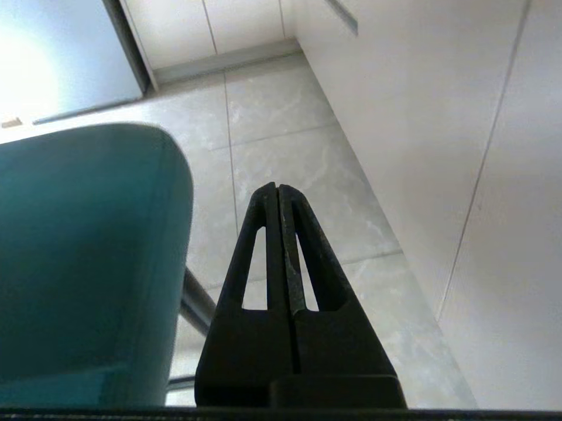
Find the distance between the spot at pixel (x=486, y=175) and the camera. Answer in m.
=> Maybe 0.448 metres.
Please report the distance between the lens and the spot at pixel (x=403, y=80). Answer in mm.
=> The depth is 645 millimetres.
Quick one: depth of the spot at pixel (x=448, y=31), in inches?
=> 18.4 inches or so.
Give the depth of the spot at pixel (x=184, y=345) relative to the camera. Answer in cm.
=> 79.4 centimetres or so.
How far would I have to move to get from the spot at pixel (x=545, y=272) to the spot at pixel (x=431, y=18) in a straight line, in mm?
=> The distance is about 339 millimetres.
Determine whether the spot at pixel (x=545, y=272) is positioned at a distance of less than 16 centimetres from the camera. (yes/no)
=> No
